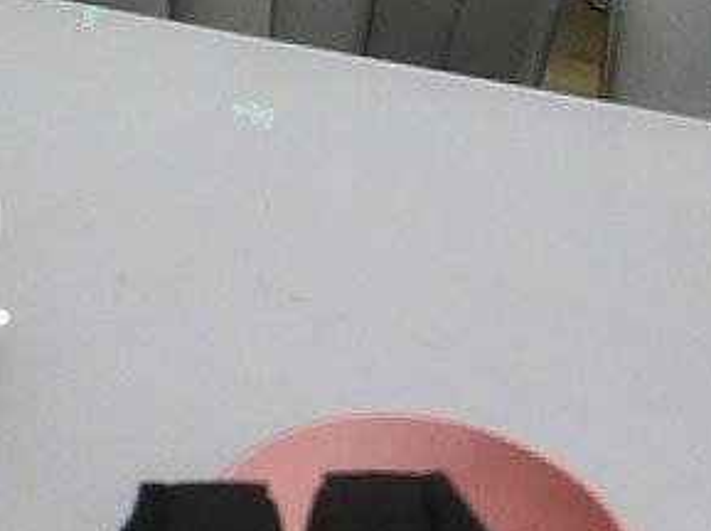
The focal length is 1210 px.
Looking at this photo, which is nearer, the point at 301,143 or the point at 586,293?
the point at 586,293

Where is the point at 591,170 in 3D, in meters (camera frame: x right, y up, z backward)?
(0.153, 0.062, -0.803)

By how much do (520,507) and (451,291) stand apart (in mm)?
236

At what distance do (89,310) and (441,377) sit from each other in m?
0.174

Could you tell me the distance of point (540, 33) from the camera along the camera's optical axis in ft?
4.249

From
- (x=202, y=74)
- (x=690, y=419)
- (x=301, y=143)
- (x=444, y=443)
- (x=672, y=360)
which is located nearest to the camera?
(x=444, y=443)

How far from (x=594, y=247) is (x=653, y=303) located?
2.55 inches

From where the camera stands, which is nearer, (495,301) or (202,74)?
(495,301)

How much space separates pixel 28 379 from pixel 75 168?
23.8 cm

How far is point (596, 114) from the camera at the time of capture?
900 mm

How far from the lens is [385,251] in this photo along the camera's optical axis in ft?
2.211

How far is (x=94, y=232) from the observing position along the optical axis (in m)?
0.663

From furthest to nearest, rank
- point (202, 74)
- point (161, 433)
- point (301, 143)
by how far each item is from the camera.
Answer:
point (202, 74), point (301, 143), point (161, 433)

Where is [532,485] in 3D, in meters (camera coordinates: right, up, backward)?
(0.059, -0.074, -0.414)

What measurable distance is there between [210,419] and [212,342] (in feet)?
0.204

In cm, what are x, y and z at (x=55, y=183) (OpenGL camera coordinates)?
(-18.1, 5.0, -71.8)

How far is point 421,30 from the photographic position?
143.2cm

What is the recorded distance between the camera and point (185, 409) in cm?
52.2

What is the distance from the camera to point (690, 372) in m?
0.590

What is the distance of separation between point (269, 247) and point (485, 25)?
0.754 meters

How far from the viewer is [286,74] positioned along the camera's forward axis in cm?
92.5

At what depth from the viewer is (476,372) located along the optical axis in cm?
57.2

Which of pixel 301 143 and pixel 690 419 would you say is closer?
pixel 690 419
